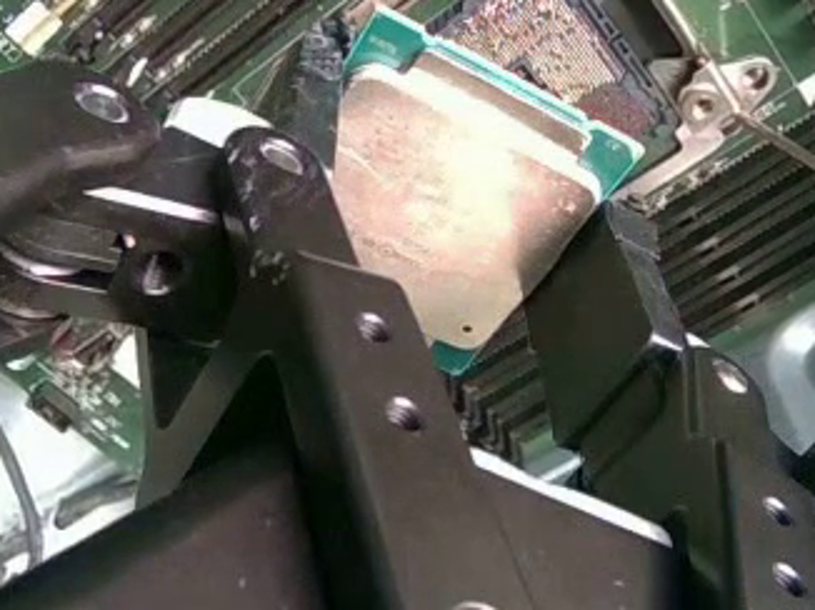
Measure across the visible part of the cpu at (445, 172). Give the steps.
Real size: about 4.2 cm
Opposite edges: (341, 82), (551, 264)
Size in pixels = sqrt((551 - 341)^2 + (264 - 82)^2) = 278 px
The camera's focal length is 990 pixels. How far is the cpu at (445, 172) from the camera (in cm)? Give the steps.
Depth = focal length * real size / size in pixels = 990 * 4.2 / 278 = 15.0 cm
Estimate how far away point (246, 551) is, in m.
0.07
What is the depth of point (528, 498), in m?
0.09
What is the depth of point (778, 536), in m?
0.09
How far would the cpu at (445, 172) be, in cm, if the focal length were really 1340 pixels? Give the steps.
Depth = focal length * real size / size in pixels = 1340 * 4.2 / 278 = 20.2 cm
